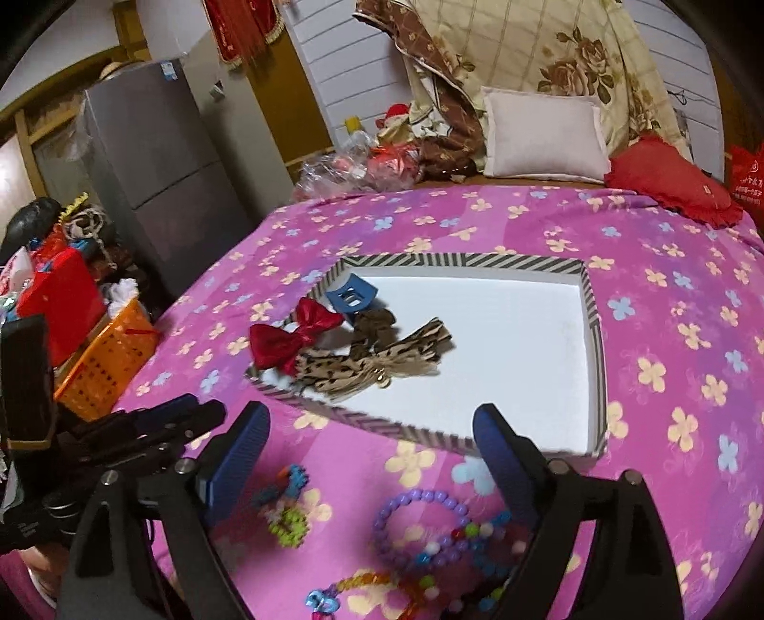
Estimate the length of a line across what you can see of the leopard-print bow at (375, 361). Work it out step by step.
True size ≈ 13.4 cm
Opposite edges: (298, 380), (438, 346)
Size in the image = √((438 − 298)² + (380 − 346)²) = 144 px
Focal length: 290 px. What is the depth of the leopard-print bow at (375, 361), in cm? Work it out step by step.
Distance = focal length × true size / size in the image = 290 × 13.4 / 144 = 27.0 cm
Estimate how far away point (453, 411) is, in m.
0.229
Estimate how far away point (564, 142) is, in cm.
57.4
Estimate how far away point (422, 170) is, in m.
0.840
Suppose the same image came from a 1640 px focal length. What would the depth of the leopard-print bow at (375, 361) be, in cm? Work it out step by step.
Distance = focal length × true size / size in the image = 1640 × 13.4 / 144 = 152.6 cm
